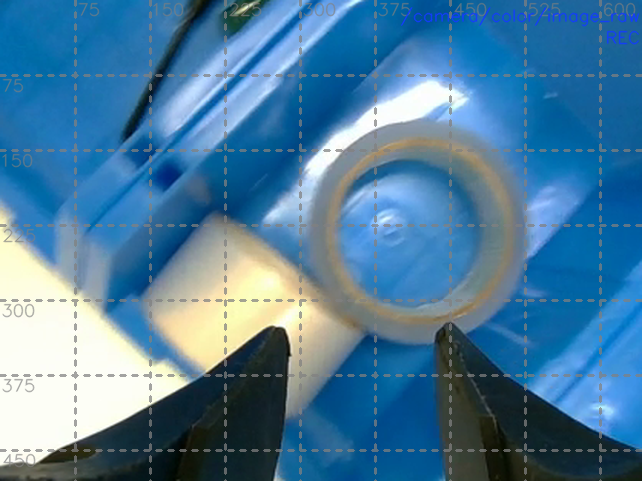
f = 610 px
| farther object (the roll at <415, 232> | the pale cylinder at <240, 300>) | the roll |
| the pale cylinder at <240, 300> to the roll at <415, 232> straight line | 11.5 cm |
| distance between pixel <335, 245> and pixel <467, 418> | 18.2 cm |
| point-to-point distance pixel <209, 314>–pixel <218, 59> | 9.1 cm |
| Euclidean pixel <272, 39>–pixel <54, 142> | 15.8 cm |
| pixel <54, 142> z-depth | 31.2 cm |
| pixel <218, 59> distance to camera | 20.4 cm |
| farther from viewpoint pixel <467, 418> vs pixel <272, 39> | pixel <272, 39> |
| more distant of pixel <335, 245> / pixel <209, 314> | pixel <335, 245> |
